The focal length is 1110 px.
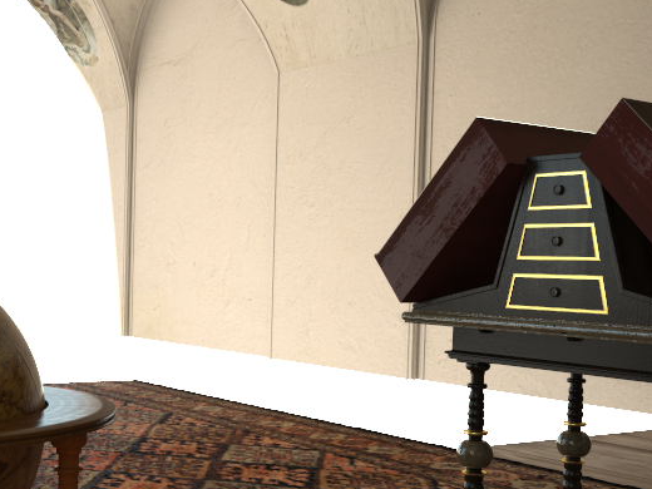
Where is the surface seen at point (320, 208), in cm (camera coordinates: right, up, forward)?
(-8, 49, 1546)

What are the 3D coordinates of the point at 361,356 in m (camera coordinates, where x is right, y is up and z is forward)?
(0.47, -1.48, 14.62)

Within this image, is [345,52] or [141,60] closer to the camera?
[345,52]

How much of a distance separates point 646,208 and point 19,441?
224 cm

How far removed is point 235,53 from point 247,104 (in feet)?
3.05

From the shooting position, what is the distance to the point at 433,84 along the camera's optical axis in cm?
1384

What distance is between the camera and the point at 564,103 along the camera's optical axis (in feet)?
39.9

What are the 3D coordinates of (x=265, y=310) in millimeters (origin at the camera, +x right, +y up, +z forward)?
(-914, -989, 16634)

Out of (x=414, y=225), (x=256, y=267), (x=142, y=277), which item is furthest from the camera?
(x=142, y=277)

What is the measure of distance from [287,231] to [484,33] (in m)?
4.39

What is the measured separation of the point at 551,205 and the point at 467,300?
0.57m

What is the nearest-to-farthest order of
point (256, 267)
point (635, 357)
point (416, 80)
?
point (635, 357)
point (416, 80)
point (256, 267)

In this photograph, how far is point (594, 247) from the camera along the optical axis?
401 cm

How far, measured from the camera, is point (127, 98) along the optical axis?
20170mm

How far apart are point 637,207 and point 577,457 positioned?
1692mm

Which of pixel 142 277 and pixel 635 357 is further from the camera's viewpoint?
pixel 142 277

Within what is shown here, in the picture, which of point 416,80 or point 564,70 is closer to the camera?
point 564,70

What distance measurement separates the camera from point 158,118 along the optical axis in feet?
63.9

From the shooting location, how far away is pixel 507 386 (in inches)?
498

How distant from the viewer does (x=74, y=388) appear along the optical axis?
1153cm

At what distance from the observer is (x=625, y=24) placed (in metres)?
11.6

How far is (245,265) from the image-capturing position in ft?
56.1

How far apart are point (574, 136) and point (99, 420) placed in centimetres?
269
